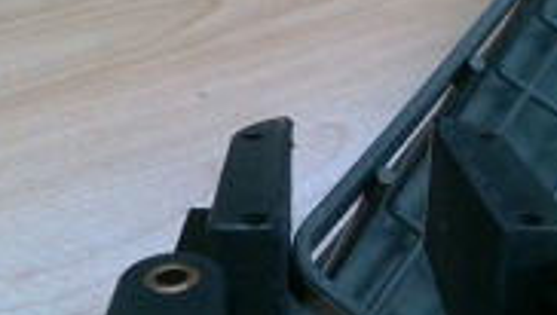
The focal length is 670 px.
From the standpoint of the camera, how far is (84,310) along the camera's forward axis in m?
0.180

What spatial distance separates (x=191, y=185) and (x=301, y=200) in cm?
3.4

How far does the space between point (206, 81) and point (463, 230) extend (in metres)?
0.145

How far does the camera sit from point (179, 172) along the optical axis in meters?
0.203

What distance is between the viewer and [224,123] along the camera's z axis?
213 millimetres

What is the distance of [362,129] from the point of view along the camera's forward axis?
0.219 metres

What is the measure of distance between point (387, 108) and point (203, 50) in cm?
6.5

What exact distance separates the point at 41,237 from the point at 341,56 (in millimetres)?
115

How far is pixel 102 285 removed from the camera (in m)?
0.184

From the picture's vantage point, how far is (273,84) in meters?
0.223

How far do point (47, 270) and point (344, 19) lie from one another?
5.20 inches

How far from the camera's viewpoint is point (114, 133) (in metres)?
0.207

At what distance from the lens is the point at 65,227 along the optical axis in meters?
0.190

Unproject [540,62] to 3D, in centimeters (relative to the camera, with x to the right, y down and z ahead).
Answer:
(9.0, -3.3, 22.4)

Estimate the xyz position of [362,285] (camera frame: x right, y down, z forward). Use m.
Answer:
(0.023, 0.035, 0.183)

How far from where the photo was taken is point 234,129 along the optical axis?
0.213m

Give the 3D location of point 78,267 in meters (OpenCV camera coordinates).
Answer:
(-0.055, 0.030, 0.185)

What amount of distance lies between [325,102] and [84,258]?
0.091 m
